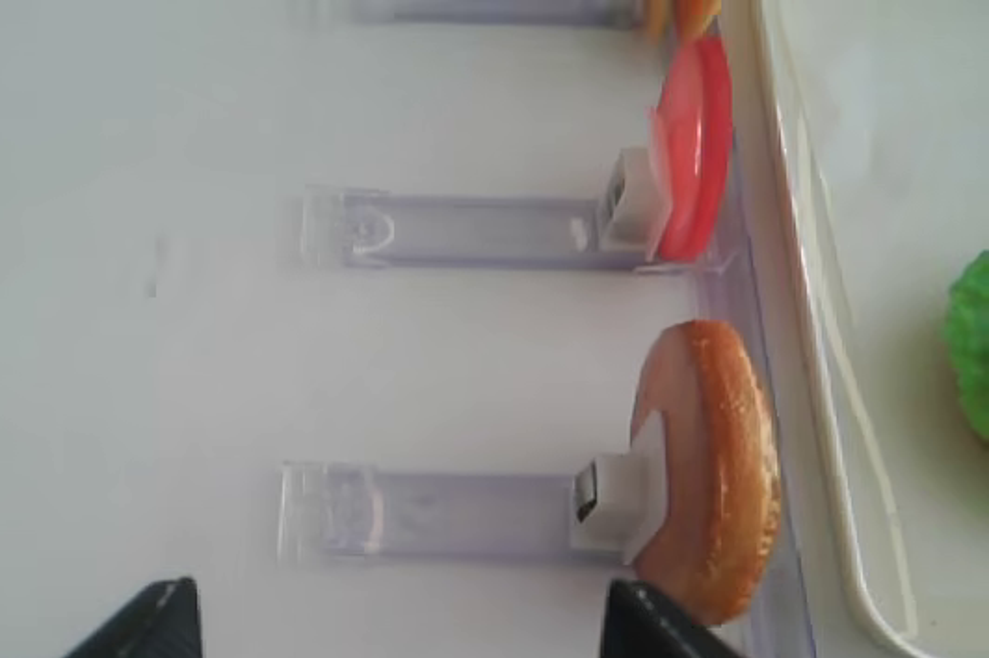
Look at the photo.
Give the straight-line distance between the bun @ [711, 467] and the tool tip. Roughly is fine. Tell me briefly. -> Something like 16cm.
